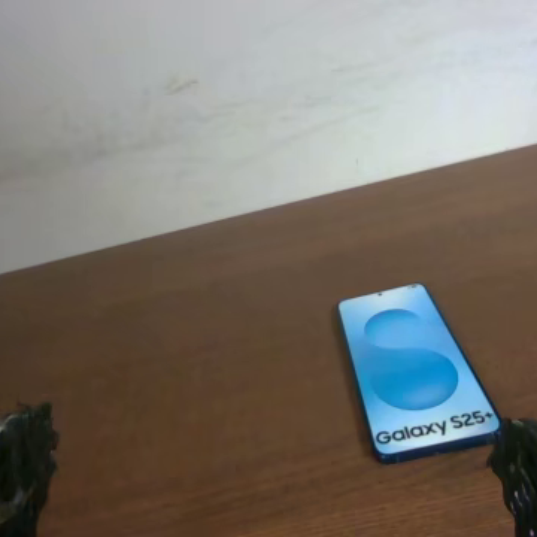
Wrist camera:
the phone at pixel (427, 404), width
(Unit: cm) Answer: The breadth of the phone at pixel (427, 404) is about 7.4 centimeters.
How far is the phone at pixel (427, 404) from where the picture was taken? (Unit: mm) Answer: The phone at pixel (427, 404) sits 300 millimeters from the camera.
